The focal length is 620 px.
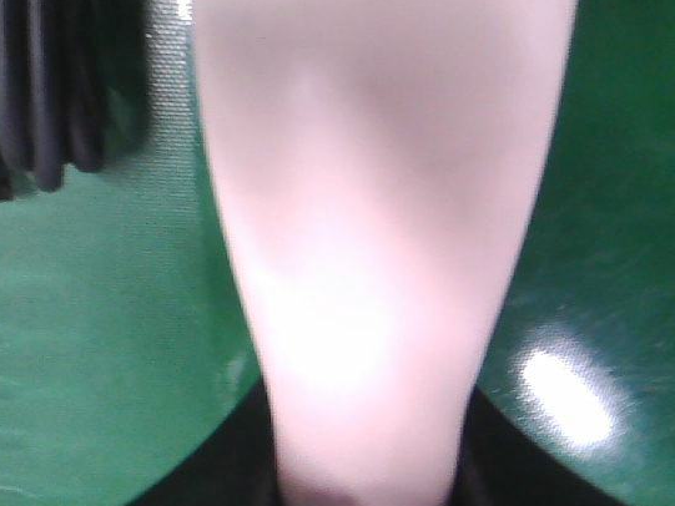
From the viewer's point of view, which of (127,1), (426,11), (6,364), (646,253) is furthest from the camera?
(6,364)

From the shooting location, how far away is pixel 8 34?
0.422 feet

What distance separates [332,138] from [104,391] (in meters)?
0.154

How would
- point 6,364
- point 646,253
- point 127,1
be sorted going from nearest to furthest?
1. point 127,1
2. point 646,253
3. point 6,364

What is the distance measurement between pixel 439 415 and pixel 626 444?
5.29 inches

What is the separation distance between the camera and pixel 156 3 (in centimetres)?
14.5

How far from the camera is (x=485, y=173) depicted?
0.253 feet

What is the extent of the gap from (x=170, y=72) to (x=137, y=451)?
12.5 cm

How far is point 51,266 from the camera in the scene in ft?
0.588

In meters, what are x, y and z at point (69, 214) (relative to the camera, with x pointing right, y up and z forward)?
(-0.074, 0.011, 0.172)

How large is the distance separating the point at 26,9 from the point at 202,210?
0.062 metres

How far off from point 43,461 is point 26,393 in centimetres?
2.8

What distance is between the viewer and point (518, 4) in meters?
0.069

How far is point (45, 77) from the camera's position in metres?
0.133

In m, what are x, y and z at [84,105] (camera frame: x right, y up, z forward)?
(-0.056, 0.033, 0.139)

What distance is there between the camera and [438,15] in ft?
0.220

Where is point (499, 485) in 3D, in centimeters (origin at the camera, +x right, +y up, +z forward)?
(1.9, -2.7, 7.1)

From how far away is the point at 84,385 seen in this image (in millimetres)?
197

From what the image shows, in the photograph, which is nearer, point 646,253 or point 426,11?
point 426,11

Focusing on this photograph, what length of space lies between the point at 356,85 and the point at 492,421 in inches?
1.97

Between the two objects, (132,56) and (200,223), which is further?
(200,223)

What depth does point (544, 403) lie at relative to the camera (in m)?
0.190

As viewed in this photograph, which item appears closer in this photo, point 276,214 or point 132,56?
point 276,214
